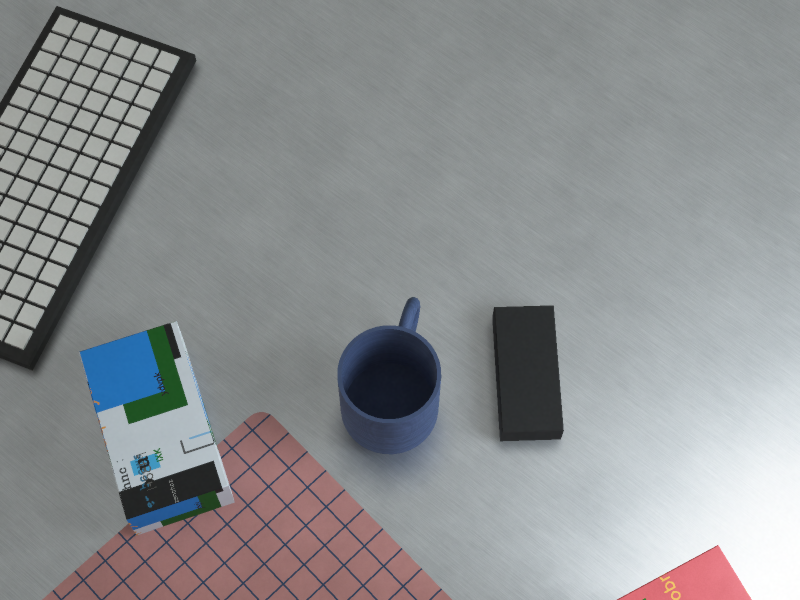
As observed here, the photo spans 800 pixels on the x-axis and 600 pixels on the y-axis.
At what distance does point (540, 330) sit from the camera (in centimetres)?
113.0

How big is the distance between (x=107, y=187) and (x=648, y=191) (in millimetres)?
439

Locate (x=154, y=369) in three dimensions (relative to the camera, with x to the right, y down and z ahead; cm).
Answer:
(-18.2, 5.1, 108.9)

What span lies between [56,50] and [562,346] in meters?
0.489

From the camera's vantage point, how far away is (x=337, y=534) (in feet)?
3.575

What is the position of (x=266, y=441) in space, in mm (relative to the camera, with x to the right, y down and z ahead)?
(-101, 108, 1117)

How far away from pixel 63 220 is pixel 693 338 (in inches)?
19.96

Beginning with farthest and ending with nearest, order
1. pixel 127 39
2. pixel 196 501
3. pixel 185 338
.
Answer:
pixel 127 39, pixel 185 338, pixel 196 501

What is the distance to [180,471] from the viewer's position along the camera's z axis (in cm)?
105.9

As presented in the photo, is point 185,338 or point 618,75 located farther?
point 618,75

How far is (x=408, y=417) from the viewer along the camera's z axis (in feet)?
3.434

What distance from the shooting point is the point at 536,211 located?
1195mm

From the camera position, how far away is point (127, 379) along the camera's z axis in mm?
1086

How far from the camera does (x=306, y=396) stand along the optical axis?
1.133m

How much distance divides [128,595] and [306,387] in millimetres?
204

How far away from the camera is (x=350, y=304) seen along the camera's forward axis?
1163mm
